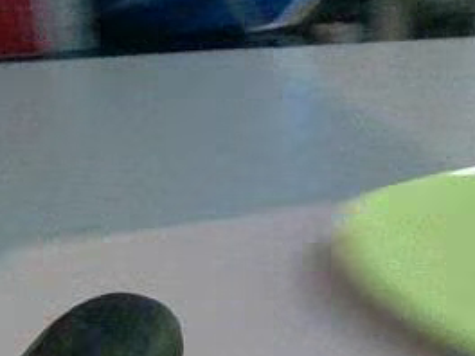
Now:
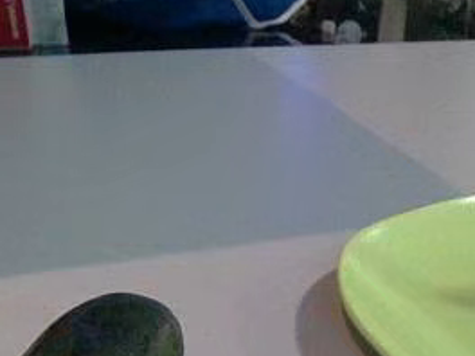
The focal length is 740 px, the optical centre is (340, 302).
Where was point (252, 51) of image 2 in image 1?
[258, 51]
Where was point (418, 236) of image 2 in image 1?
[407, 205]
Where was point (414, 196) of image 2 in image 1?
[406, 176]
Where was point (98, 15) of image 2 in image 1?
[111, 22]
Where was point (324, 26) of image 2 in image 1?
[325, 28]
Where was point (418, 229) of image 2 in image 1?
[407, 199]
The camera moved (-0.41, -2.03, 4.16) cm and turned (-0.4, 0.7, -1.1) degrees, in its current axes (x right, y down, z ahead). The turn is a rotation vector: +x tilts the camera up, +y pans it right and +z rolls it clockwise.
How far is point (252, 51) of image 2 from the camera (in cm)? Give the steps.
Same point in image 1: (258, 51)
Lens distortion: small
Without the rotation = (258, 51) rotated by (0.4, -0.7, 1.1) degrees = (254, 43)
Shift in y = 43 - 51 = -8 px, too small to triangulate
Depth ≈ 68.8 cm
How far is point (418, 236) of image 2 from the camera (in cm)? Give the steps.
Same point in image 1: (407, 205)
Lens distortion: small
Without the rotation = (407, 205) rotated by (0.4, -0.7, 1.1) degrees = (400, 201)
Shift in y = 201 - 236 = -35 px
Pixels from centre = 201 - 302 = -101 px
Depth = (focal length * move down - pixels from centre * move ahead) / shift = (740 * (-2.03) - (-101) * 4.16) / (-35) = (-1502.2 - (-420.16)) / (-35) = -1082.04 / (-35) = 30.9 cm
